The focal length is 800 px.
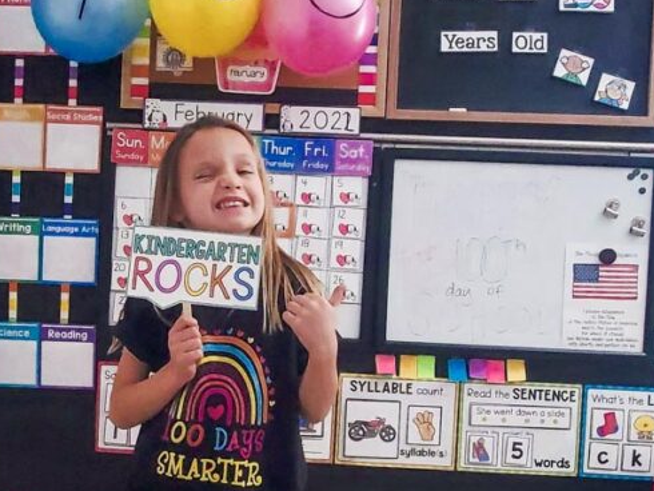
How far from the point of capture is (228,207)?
4.10 feet

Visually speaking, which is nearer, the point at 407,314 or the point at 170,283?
the point at 170,283

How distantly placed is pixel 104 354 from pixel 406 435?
776 millimetres

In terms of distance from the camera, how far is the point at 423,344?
1976mm

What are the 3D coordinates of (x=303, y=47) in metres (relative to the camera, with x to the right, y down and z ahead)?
(-0.05, -0.41, 1.72)

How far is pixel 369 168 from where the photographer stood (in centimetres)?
196

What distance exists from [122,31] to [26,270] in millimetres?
630

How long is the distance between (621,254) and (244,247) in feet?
3.80

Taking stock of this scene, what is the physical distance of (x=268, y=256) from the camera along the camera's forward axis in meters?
1.27

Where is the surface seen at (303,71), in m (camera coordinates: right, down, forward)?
(-0.05, -0.38, 1.80)

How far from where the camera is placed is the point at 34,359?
6.35 feet

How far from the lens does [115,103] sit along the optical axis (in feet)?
6.39

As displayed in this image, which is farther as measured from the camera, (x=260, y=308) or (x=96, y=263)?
(x=96, y=263)

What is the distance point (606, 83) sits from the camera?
201 centimetres

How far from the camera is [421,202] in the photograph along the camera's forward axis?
6.48 ft

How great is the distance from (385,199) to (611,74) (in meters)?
0.62

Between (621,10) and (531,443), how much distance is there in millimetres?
1071

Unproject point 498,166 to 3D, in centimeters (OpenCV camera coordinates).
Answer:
(41, -19, 199)

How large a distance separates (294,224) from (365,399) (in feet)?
1.53

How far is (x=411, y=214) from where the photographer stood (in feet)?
6.47
